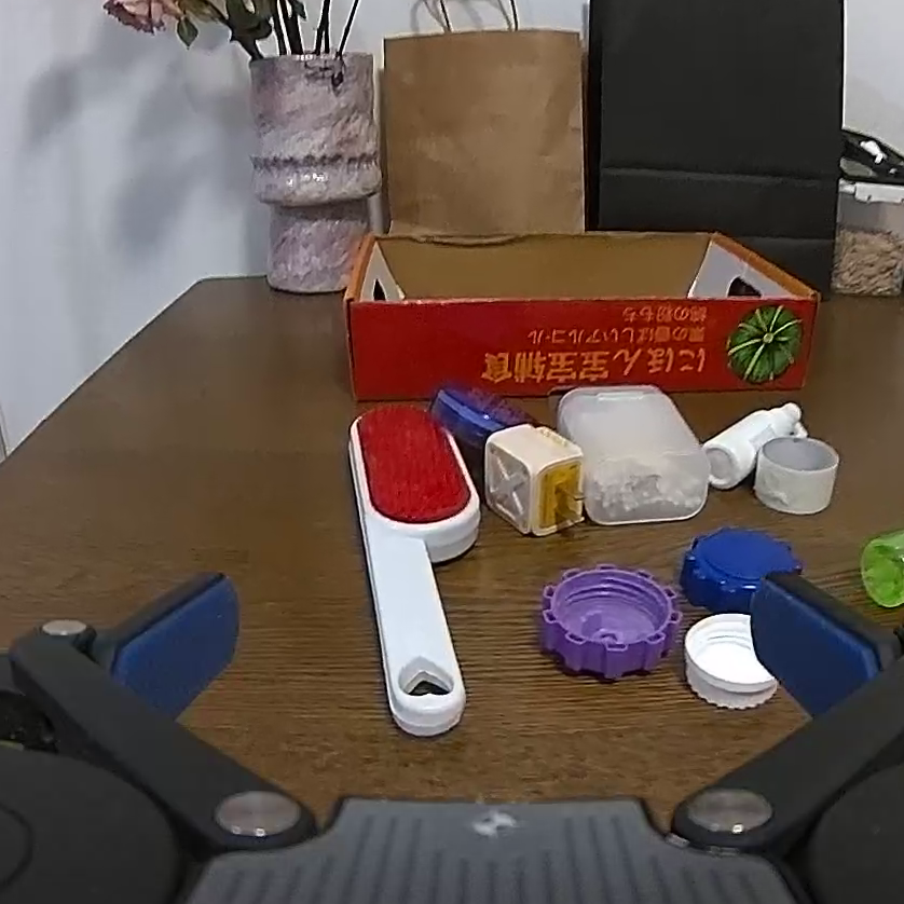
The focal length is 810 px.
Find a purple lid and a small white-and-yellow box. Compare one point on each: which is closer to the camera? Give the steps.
Purple lid: pixel (610, 621), depth: about 30.1 cm
Small white-and-yellow box: pixel (534, 481), depth: about 37.9 cm
Comparison: 30.1 < 37.9
Closer to the camera: purple lid
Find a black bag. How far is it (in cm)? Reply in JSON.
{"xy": [717, 92], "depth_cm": 75.1}
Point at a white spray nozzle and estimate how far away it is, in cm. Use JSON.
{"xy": [750, 437], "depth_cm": 43.7}
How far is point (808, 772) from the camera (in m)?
0.065
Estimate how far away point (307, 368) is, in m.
0.612
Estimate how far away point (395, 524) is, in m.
0.359
